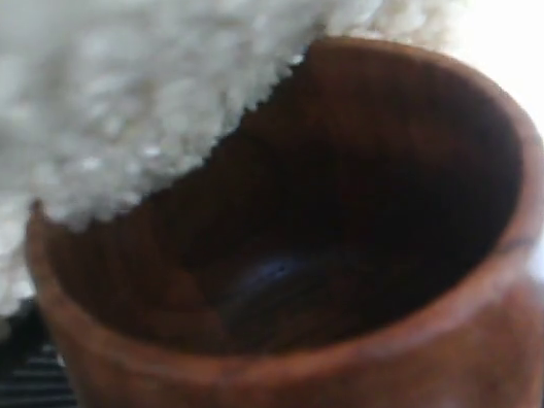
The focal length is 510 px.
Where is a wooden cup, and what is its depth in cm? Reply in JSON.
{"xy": [348, 270], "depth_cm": 11.3}
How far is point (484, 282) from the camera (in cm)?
6.1
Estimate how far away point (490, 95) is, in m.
0.08
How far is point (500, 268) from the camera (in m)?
0.06
